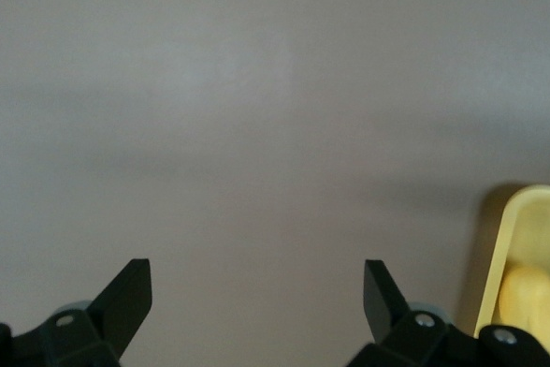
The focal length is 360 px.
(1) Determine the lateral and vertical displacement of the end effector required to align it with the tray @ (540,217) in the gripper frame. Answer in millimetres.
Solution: 310 mm right, 42 mm down
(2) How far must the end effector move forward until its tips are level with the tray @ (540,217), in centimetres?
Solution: 25.0 cm
